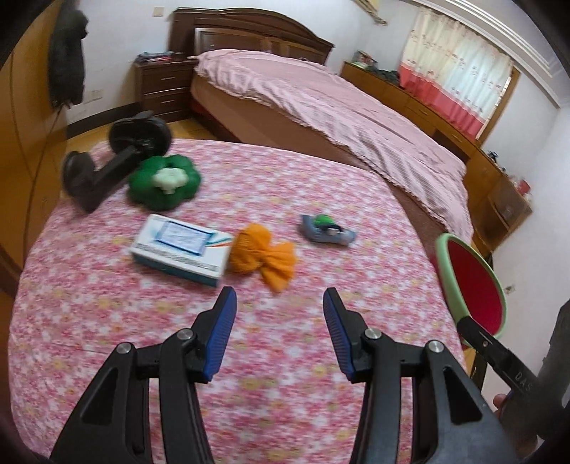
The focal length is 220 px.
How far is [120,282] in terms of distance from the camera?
0.157m

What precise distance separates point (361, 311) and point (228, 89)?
1299mm

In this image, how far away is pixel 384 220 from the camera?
1.076ft

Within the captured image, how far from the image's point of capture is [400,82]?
216.4 centimetres

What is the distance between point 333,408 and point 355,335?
0.422 ft

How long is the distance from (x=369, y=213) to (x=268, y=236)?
19.2 centimetres

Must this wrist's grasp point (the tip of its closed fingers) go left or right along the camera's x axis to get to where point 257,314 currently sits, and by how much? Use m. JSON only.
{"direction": "left", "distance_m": 0.022}

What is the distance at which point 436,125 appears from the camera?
81.42 inches

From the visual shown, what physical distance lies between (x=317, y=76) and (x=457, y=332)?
6.996 ft

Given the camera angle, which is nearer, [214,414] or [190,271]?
[214,414]

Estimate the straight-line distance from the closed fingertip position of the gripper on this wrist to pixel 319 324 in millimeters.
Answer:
84

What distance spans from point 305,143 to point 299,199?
0.663 m

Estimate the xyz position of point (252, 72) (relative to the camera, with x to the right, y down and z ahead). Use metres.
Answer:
(-0.191, -1.033, 1.096)

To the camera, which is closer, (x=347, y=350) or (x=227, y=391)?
(x=347, y=350)

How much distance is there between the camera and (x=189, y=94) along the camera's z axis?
4.288 feet

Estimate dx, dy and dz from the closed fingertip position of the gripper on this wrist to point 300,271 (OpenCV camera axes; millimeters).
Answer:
(18, 2, 93)

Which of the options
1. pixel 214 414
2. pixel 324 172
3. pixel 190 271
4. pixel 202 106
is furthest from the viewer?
pixel 202 106

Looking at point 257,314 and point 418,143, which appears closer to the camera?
point 257,314

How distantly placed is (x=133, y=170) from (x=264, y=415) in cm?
30.2

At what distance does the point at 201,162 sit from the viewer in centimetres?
29.4

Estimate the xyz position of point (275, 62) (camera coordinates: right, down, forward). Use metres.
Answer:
(-0.061, -1.447, 1.414)

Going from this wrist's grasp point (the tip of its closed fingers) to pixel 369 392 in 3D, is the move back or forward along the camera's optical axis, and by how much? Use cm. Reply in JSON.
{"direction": "back", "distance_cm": 8.2}

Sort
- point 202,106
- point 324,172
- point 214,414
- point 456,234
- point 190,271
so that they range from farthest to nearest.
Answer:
1. point 202,106
2. point 456,234
3. point 324,172
4. point 190,271
5. point 214,414

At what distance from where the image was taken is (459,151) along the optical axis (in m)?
1.980

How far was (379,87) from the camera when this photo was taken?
93.32 inches

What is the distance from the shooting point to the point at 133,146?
0.217m

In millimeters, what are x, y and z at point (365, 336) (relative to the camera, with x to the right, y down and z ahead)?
(32, 38, 73)
